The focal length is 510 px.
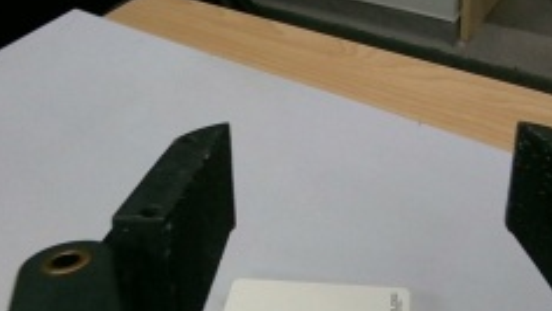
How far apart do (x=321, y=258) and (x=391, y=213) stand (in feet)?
0.16

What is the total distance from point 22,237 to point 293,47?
10.63 inches

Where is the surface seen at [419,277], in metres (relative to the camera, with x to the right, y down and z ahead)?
(0.074, 0.062, 0.259)

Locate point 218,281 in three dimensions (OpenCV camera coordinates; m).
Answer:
(-0.030, 0.067, 0.280)

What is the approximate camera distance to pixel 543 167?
86 mm

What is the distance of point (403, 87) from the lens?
406mm

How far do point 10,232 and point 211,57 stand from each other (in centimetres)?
20.4

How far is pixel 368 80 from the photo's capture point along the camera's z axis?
421 millimetres

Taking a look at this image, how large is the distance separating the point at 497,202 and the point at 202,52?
283mm

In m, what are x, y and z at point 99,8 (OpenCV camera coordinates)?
(-0.394, -0.334, 1.172)

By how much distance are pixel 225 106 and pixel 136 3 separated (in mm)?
273

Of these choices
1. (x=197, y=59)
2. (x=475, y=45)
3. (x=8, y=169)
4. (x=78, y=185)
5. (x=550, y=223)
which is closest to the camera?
(x=550, y=223)

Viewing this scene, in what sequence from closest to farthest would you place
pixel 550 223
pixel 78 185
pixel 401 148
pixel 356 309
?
pixel 550 223 → pixel 356 309 → pixel 401 148 → pixel 78 185

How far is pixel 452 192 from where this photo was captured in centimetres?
29.5

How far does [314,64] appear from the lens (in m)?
0.45

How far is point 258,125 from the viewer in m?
0.37

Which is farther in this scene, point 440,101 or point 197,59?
point 197,59

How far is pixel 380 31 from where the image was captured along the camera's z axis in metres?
1.52

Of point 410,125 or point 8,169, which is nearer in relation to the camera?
point 410,125

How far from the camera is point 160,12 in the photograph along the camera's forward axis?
22.35 inches

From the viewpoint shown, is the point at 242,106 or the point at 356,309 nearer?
the point at 356,309

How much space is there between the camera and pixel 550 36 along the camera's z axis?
1406mm

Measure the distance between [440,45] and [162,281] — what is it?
1512mm
